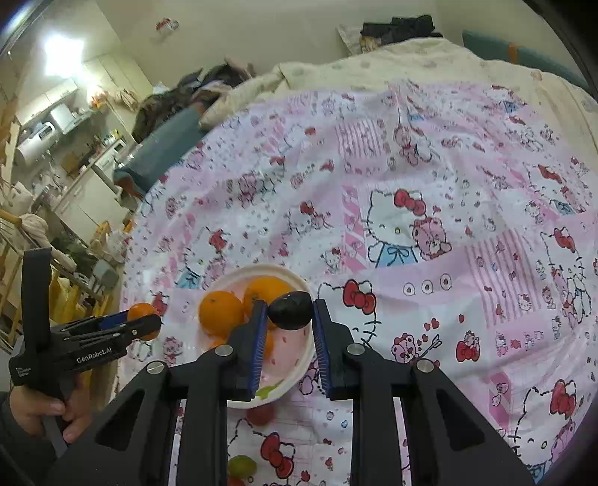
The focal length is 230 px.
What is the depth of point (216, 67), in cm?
97.0
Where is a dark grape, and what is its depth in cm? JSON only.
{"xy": [290, 309], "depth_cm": 12.1}
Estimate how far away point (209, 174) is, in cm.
53.0
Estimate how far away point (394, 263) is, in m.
0.25
